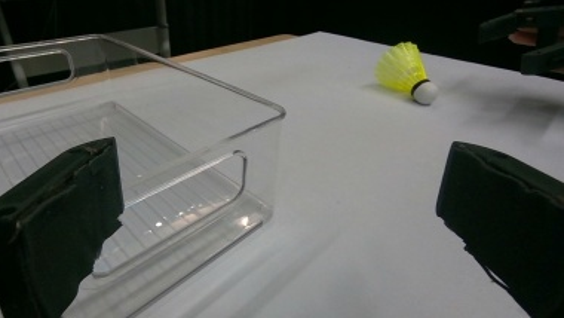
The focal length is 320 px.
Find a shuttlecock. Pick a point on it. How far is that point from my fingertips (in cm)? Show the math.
Where the fingertips would meet: at (276, 161), depth ≈ 11.4 cm
Shuttlecock: at (401, 72), depth ≈ 40.8 cm
Forward = object depth - fingertip depth = 40.8 - 11.4 = 29.4 cm
Right of the fingertips ≈ 18.4 cm
Down from the fingertips ≈ -9.4 cm
Distance = sqrt(forward^2 + right^2 + down^2) = sqrt(29.4^2 + 18.4^2 + (-9.4)^2) = 35.9 cm
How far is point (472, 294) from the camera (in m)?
0.18
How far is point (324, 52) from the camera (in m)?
0.59
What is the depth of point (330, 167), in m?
0.28
